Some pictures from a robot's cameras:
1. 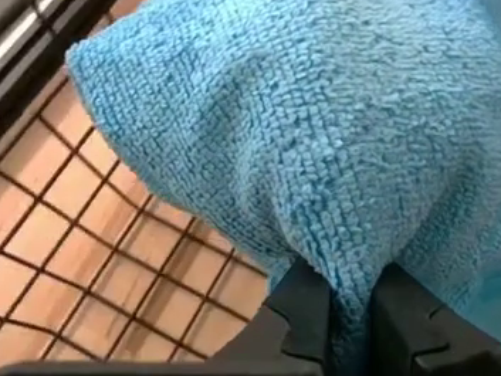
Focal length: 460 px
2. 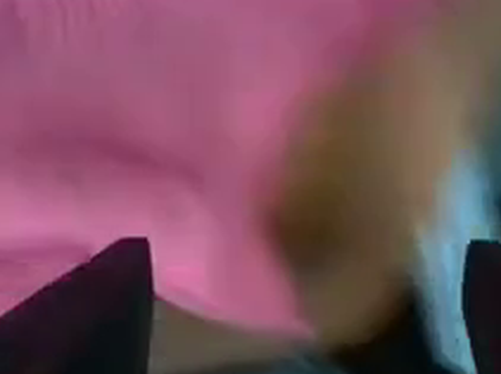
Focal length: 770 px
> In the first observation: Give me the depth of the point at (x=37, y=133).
289 mm
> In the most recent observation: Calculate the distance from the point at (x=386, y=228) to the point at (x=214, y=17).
126 mm
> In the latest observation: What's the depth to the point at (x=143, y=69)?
183 mm
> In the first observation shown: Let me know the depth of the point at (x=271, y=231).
101 mm
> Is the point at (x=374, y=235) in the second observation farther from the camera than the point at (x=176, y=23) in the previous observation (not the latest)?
Yes
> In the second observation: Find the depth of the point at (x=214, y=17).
179 mm
